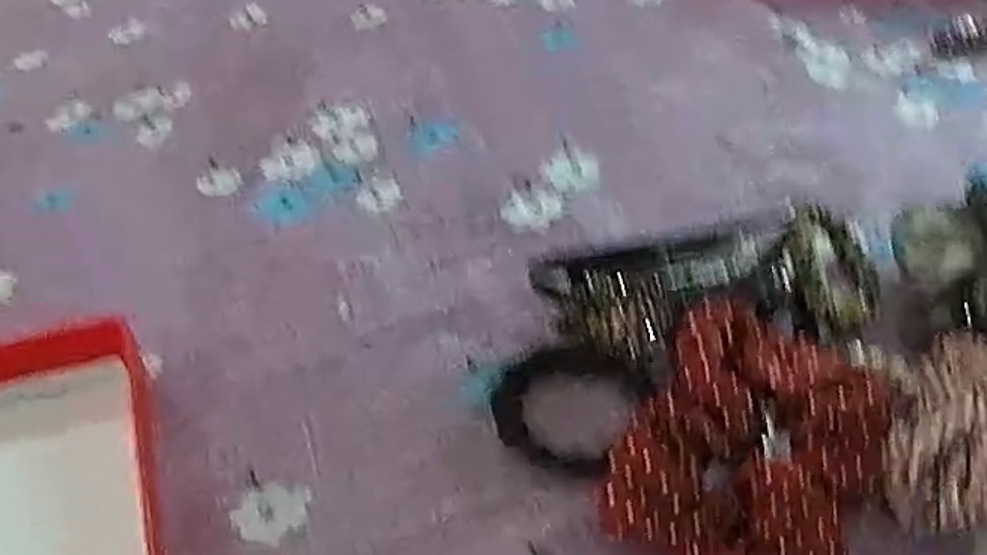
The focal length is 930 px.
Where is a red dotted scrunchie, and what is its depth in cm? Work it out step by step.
Pixel: (737, 467)
Edges: (637, 410), (839, 517)
Apparent size = √((839 - 637)² + (517 - 410)²) = 229 px
True size ≈ 7.0 cm
Distance from the camera = focal length × true size / apparent size = 930 × 7.0 / 229 = 28.4 cm
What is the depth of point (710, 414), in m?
0.282
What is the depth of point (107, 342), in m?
0.316
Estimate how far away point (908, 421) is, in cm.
29.8
